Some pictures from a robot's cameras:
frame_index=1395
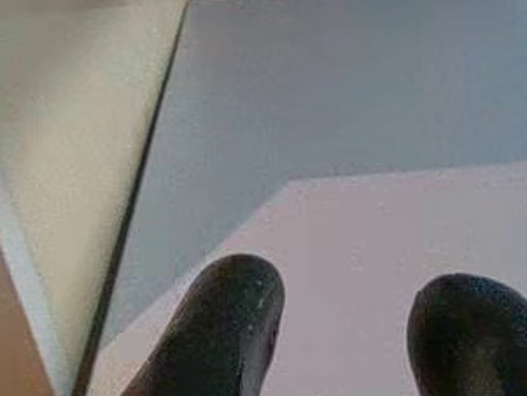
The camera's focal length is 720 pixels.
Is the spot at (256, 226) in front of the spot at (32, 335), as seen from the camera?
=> no
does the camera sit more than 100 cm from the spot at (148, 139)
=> no
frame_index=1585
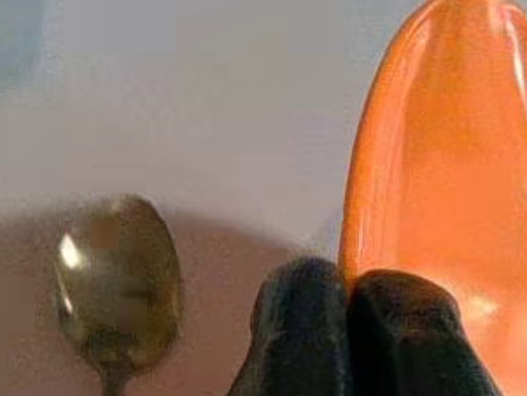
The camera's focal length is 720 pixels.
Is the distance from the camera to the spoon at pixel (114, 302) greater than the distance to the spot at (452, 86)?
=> yes
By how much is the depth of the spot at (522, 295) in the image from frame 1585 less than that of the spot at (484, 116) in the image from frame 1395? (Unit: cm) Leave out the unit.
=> 25.6
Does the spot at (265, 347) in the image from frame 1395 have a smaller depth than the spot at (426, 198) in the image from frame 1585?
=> yes
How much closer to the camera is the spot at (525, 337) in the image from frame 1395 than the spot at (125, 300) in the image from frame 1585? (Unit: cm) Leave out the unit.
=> 13.2
